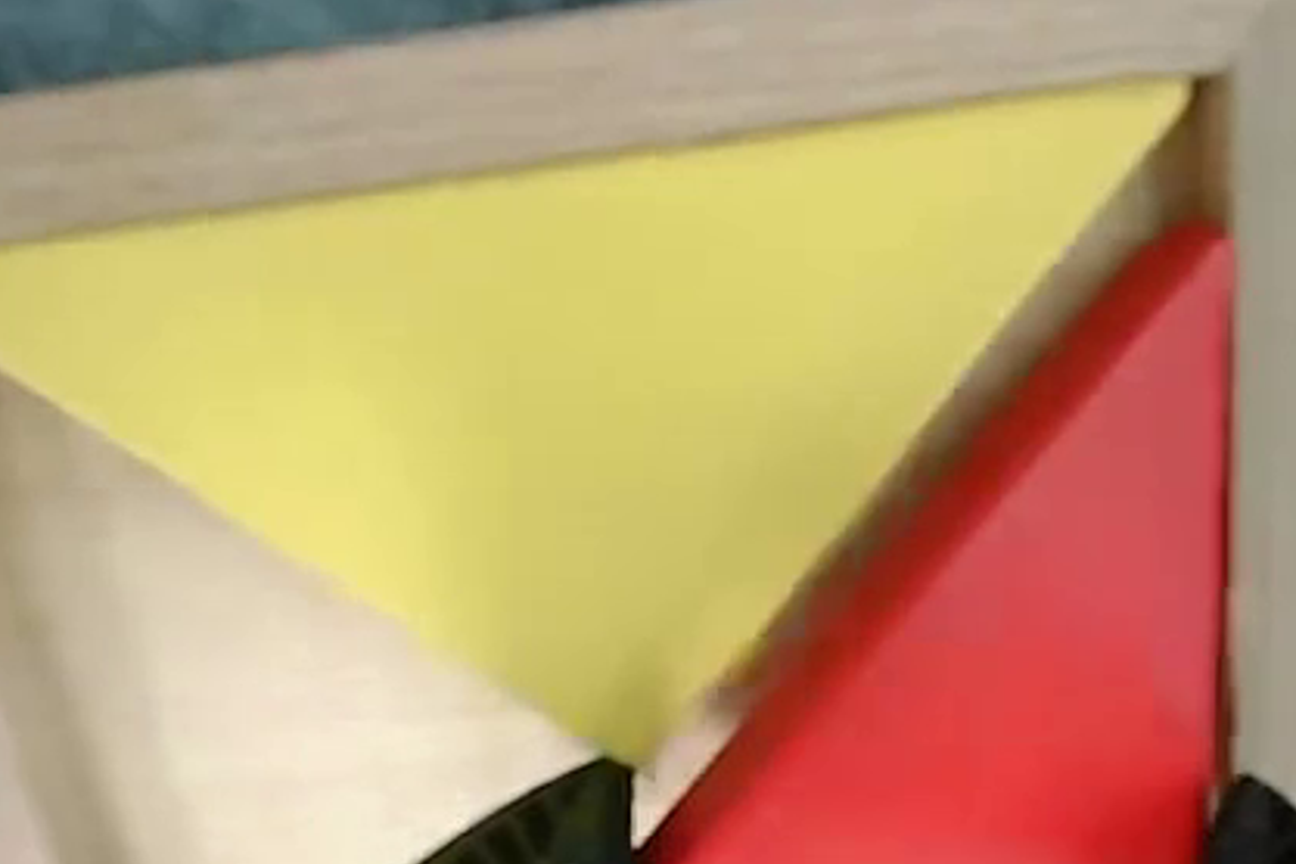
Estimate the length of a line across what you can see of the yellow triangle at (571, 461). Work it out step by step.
Real size ≈ 4.7 cm
Opposite edges: (528, 171), (614, 749)
Apparent size = sqrt((614 - 528)^2 + (749 - 171)^2) = 584 px
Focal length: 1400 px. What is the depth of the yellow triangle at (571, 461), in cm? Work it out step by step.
Depth = focal length * real size / apparent size = 1400 * 4.7 / 584 = 11.3 cm
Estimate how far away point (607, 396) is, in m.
0.107
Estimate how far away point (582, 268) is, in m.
0.104
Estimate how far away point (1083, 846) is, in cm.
11.8
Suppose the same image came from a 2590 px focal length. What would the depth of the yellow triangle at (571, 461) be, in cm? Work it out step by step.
Depth = focal length * real size / apparent size = 2590 * 4.7 / 584 = 20.8 cm
